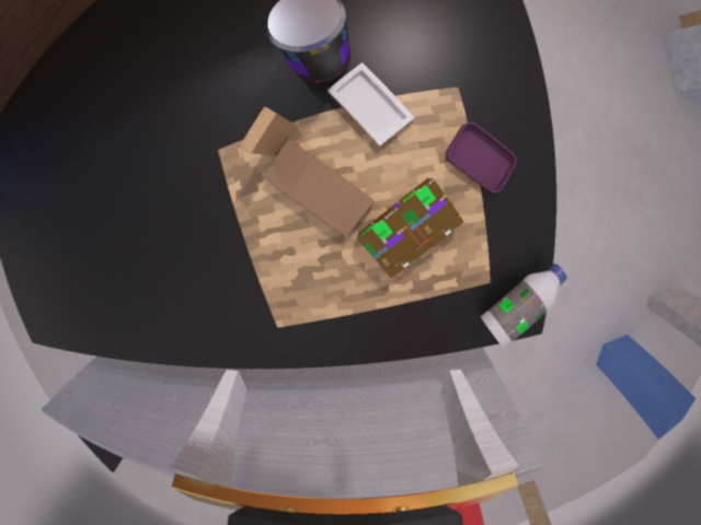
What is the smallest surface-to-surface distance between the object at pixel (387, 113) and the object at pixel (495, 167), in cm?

approx. 5.5 centimeters

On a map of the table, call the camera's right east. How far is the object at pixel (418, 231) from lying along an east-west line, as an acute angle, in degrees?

approx. 40 degrees

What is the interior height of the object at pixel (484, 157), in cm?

approx. 1.2 centimeters

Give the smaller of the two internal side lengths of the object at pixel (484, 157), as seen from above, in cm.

approx. 5.6 centimeters

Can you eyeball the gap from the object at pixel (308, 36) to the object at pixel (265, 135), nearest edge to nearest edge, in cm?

approx. 5.5 centimeters

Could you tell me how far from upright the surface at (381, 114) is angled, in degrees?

approx. 90 degrees

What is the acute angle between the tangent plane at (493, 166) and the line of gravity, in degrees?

approx. 90 degrees

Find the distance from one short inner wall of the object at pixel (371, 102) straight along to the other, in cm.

approx. 7.9 centimeters

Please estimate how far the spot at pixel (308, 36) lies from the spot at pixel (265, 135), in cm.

approx. 10.7 centimeters

